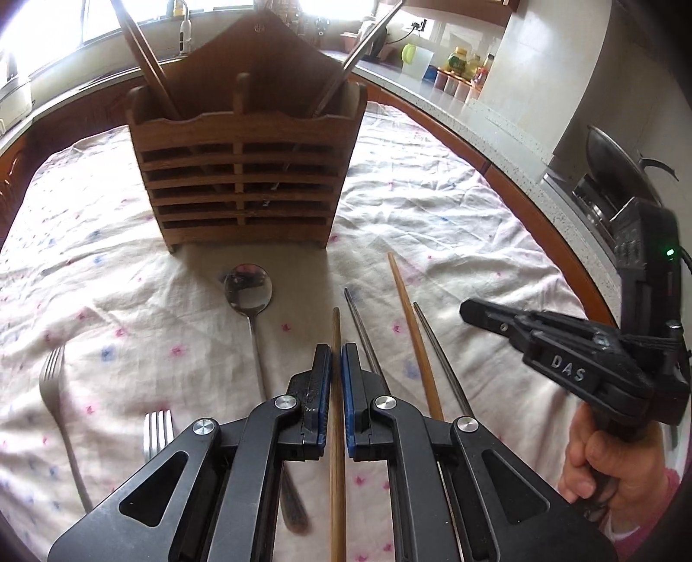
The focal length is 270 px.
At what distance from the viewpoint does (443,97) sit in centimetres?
67.1

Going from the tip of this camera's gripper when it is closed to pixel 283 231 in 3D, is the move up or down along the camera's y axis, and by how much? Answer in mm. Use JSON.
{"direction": "up", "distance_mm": 76}

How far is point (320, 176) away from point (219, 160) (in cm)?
6.8

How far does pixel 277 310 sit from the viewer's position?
186mm

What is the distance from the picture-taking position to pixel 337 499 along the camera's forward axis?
0.298 ft

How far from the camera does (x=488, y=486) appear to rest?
0.139 ft

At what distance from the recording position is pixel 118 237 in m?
0.191

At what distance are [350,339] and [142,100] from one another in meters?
0.215

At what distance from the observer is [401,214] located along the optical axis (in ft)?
0.917

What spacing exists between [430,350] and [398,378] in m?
0.038

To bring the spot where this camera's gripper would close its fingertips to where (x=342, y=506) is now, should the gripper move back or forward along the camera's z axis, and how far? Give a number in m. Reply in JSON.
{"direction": "back", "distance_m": 0.041}

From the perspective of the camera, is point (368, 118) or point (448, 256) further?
point (368, 118)

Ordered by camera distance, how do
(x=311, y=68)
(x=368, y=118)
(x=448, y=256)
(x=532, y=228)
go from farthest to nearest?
(x=368, y=118) → (x=532, y=228) → (x=448, y=256) → (x=311, y=68)

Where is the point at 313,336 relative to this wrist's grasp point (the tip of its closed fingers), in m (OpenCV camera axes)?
(-0.013, 0.001, 0.049)

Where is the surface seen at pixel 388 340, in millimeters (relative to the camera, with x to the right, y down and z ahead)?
(40, 41, 189)

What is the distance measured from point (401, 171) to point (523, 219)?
27.2 cm

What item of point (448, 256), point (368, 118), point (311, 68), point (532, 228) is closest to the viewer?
point (311, 68)

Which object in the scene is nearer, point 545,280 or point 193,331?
point 193,331

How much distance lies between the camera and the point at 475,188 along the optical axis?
1.184ft

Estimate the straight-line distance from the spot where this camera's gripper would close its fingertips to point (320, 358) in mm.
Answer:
25

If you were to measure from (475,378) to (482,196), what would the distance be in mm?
293

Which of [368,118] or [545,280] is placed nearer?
[545,280]

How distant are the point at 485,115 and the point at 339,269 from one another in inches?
34.13

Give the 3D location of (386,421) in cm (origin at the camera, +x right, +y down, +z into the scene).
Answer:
(1.7, 4.2, 7.3)

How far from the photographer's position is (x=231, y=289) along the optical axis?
178mm

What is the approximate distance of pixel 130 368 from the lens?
0.135 meters

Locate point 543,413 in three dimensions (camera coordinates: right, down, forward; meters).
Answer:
(0.187, 0.115, 0.161)
